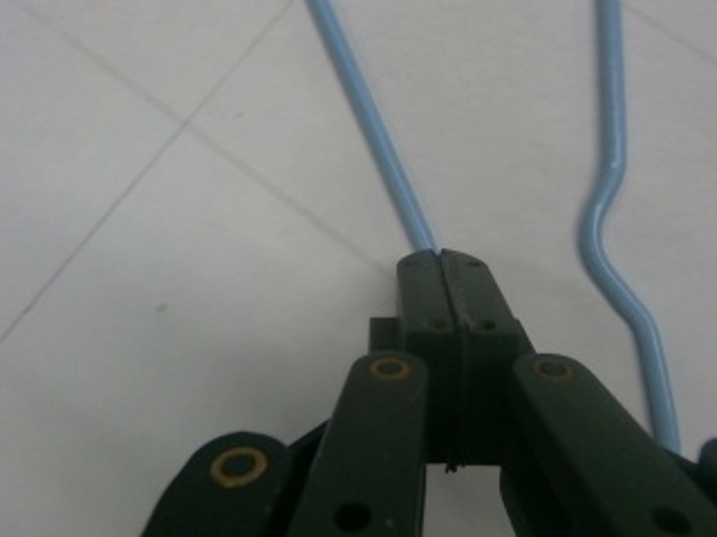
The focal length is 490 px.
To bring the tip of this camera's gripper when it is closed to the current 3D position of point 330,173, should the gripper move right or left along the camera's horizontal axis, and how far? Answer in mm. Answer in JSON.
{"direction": "left", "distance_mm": 24}

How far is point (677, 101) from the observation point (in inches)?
4.54

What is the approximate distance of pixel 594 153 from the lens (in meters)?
0.12

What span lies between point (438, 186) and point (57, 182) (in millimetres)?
93

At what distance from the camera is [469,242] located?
11.4 cm

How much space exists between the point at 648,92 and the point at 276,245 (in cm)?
10.0

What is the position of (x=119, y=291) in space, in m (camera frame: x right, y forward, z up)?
(-0.056, 0.119, -0.006)

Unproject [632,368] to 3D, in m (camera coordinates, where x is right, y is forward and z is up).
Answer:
(0.063, 0.107, -0.023)

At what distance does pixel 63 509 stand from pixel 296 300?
6.8 centimetres

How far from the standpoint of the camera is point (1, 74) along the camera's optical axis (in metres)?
0.13

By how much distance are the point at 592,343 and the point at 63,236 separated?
12.8 centimetres

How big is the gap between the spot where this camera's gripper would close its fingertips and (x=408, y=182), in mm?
28

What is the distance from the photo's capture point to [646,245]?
11.1 centimetres

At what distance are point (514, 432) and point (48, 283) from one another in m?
0.11

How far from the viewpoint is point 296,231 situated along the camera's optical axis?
0.12 meters

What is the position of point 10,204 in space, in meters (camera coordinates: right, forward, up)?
(-0.084, 0.124, 0.016)

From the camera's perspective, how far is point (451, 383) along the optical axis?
0.07m

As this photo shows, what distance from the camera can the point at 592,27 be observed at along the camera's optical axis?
0.394 ft

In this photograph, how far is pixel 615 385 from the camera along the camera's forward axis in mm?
106

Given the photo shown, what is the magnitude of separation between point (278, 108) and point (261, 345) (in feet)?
0.19

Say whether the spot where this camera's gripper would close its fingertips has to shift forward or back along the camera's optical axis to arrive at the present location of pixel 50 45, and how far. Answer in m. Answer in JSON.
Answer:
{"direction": "forward", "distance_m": 0.018}

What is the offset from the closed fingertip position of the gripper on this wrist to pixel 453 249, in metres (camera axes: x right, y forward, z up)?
(0.006, 0.003, 0.011)
